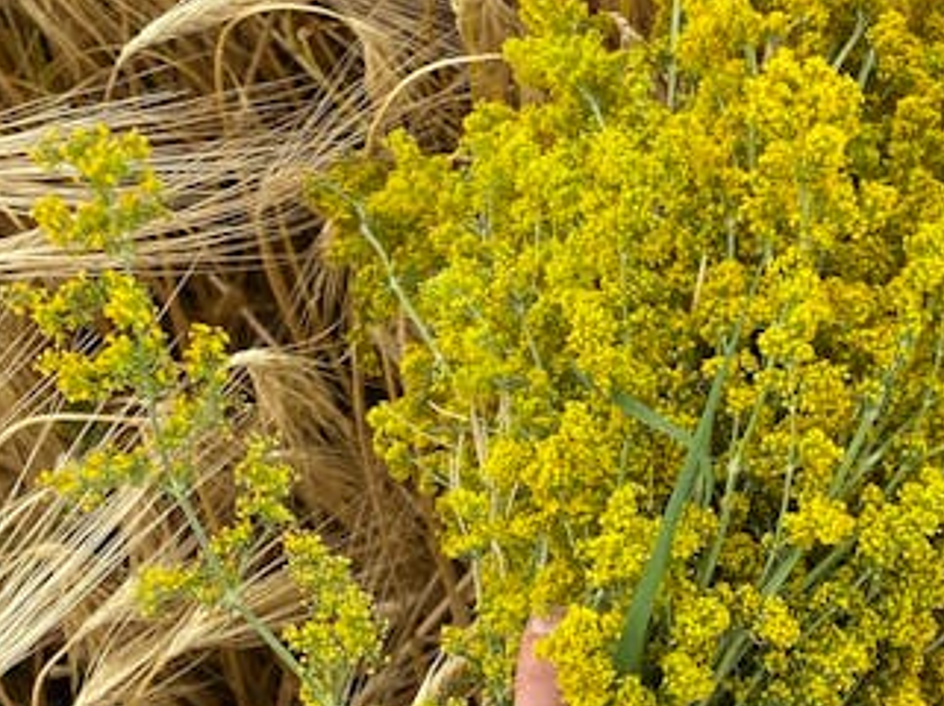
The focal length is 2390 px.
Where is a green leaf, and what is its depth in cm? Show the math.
Pixel: (671, 519)
Edge pixels: (621, 672), (733, 336)
Size in pixels = √((733 − 621)² + (672 − 336)²) = 354 px
Actual size ≈ 8.2 cm
Distance from the camera = focal length × actual size ÷ size in pixels = 2390 × 8.2 ÷ 354 = 55.4 cm
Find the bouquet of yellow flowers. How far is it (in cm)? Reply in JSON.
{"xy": [839, 325], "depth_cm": 55.2}
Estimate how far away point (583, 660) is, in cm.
54.8
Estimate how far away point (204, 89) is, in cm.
82.1
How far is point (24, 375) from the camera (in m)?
0.748
